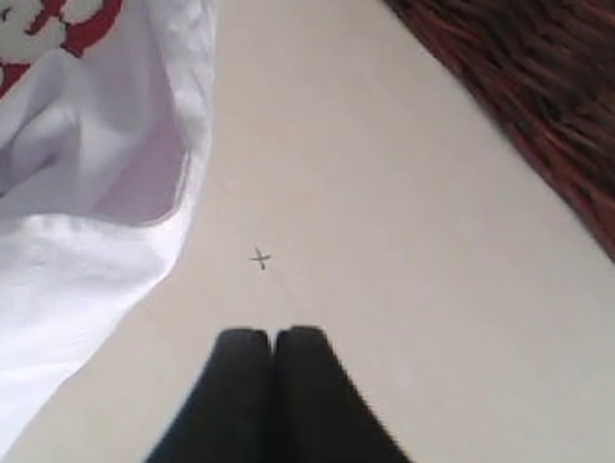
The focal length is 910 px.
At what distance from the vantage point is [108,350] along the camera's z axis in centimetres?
38.8

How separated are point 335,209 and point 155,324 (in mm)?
96

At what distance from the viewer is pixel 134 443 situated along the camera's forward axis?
386 millimetres

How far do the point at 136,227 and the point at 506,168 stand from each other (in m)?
0.18

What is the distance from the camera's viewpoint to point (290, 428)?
3.72 inches

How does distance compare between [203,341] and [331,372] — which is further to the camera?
[203,341]

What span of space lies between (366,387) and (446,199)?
94 millimetres

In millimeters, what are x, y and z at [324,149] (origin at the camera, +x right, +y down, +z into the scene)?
(8, -38, 427)

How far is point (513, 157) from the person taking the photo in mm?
442

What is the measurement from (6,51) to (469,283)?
0.773 feet

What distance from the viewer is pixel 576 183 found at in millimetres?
424

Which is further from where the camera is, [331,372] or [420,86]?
[420,86]

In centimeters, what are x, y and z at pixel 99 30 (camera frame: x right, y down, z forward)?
(-9.6, -9.2, 41.2)

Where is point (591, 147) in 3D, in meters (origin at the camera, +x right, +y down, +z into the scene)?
(0.123, -0.037, 0.405)

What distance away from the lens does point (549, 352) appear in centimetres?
42.4

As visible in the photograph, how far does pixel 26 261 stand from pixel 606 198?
25.0 centimetres

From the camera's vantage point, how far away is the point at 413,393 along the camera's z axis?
1.344 ft

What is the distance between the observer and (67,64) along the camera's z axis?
1.259 feet

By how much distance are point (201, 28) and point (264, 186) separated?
0.08m

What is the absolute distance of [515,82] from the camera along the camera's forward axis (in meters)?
0.42
